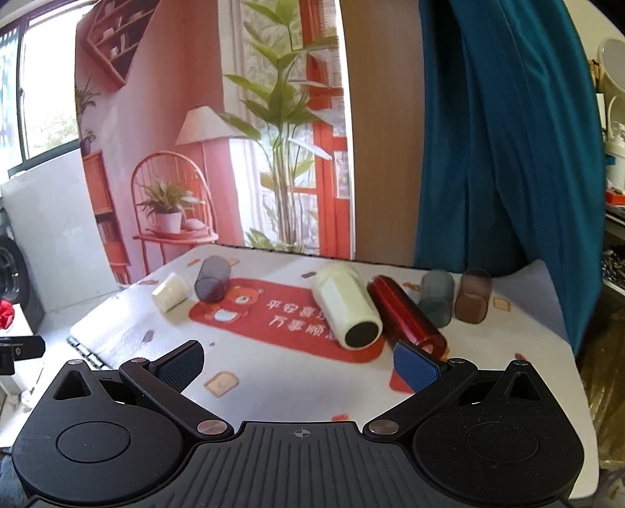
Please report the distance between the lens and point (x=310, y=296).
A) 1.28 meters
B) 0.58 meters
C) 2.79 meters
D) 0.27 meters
B) 0.58 meters
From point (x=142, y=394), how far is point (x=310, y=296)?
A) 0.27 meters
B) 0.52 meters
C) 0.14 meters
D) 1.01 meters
B) 0.52 meters
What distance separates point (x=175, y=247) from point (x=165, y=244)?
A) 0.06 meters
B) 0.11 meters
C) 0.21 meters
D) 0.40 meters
A) 0.06 meters
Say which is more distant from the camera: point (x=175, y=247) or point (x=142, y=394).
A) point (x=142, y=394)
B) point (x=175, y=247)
B) point (x=175, y=247)
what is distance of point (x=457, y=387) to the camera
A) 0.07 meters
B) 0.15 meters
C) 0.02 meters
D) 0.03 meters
A) 0.07 meters
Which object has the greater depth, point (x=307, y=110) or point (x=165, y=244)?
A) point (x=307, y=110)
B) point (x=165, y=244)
B) point (x=165, y=244)
